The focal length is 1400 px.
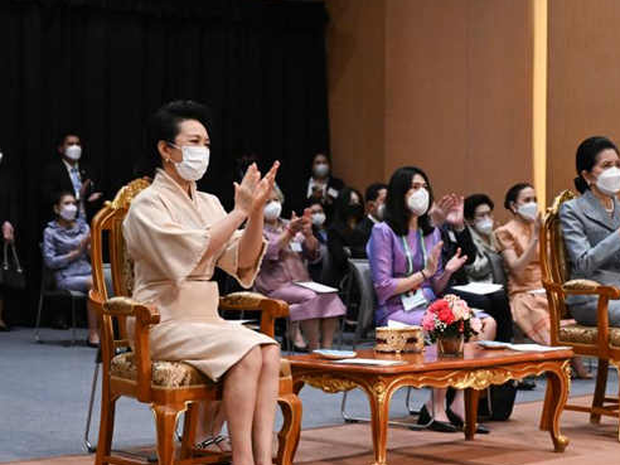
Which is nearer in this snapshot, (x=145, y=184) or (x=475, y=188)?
(x=145, y=184)

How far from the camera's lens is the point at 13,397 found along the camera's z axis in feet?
22.2

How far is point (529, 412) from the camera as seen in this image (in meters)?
6.37

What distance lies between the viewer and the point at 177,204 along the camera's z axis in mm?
4426

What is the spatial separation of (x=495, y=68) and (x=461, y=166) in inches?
32.8

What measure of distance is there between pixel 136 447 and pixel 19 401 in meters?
1.50

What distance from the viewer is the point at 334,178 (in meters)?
12.0

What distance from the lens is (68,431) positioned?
5744 mm

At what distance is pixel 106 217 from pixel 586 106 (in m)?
5.98

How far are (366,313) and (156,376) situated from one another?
7.49 ft

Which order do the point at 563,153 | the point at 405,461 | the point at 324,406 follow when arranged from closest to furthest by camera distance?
the point at 405,461 < the point at 324,406 < the point at 563,153

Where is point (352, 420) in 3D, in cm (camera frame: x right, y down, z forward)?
(18, 82, 610)

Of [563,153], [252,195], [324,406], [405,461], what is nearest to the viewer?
[252,195]

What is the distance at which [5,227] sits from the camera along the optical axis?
402 inches

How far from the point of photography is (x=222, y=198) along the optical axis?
1178 cm

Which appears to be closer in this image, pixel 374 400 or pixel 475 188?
pixel 374 400

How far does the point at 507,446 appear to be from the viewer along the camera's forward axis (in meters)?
5.40

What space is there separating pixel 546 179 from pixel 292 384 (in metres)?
6.04

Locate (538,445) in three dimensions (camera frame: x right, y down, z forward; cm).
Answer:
(89, 83, 542)

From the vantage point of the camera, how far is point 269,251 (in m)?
8.63

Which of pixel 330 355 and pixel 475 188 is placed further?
pixel 475 188

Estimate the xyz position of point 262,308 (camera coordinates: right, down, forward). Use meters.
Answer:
(-0.16, 0.25, 4.62)

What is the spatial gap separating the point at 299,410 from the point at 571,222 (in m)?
1.94
